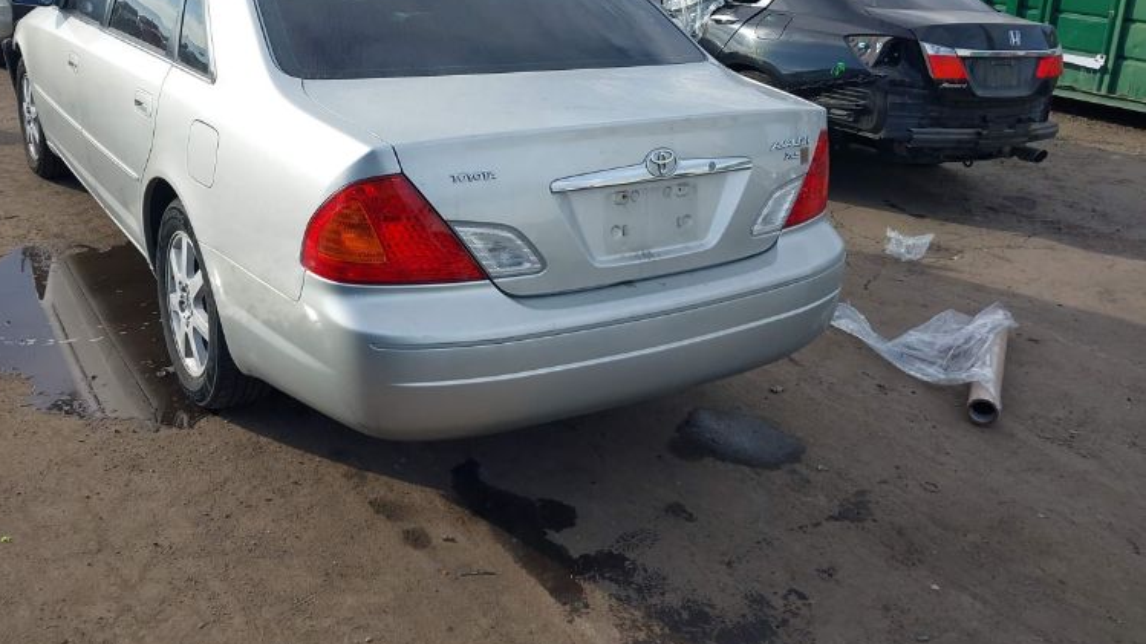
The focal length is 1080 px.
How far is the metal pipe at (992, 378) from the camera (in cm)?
396.7
